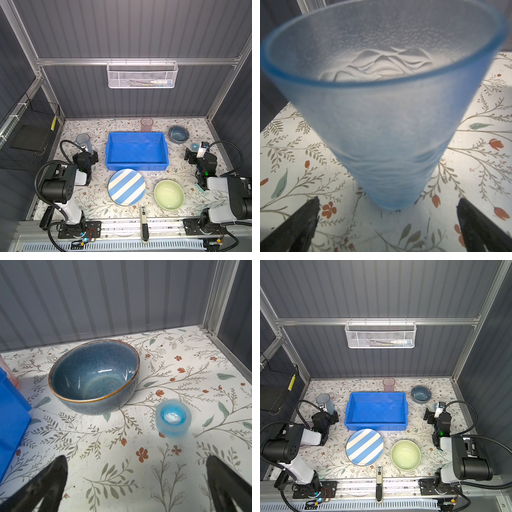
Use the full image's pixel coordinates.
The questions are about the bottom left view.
Looking at the picture, what's the actual width of the grey-blue bowl at 93,377 (mm)? Return JSON.
=> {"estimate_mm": 132}
If I'm looking through this camera, how far away is the grey-blue bowl at 93,377 (mm)? Return JSON.
=> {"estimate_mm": 285}
